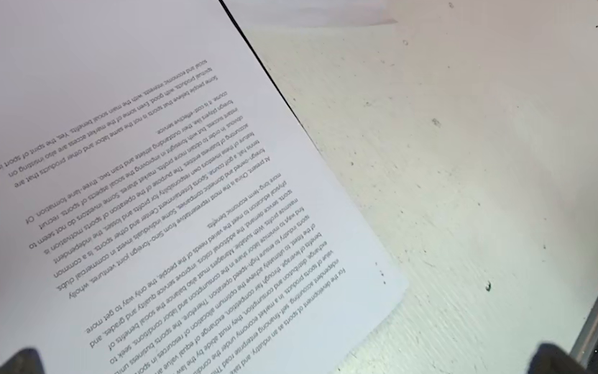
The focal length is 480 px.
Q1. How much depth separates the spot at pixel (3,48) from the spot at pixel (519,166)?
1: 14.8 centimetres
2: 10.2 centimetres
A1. 1

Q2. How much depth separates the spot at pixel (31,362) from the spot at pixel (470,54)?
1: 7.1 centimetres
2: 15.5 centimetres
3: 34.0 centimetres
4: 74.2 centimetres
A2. 3

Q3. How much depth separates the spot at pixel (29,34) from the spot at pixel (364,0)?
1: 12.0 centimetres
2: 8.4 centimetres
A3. 1

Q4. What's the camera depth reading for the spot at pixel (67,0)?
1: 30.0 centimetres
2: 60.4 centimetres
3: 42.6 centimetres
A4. 1

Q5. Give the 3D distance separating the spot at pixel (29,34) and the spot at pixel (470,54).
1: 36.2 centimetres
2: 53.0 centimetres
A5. 1

